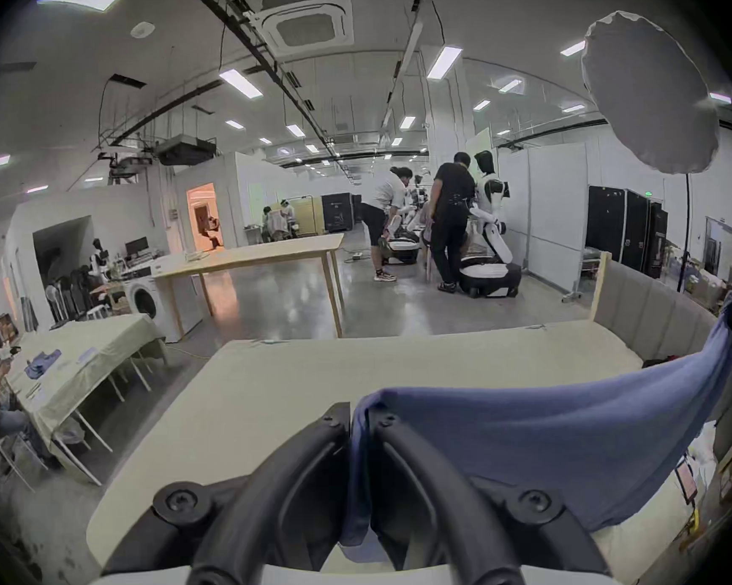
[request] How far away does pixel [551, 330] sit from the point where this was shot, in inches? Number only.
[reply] 36.3
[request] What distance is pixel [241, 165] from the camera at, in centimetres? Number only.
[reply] 563.5
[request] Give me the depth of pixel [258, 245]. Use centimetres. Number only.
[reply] 218.5
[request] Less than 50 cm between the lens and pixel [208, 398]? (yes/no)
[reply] No
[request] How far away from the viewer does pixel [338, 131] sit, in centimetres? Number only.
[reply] 710.4
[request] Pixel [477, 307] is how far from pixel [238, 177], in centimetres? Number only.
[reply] 659.8
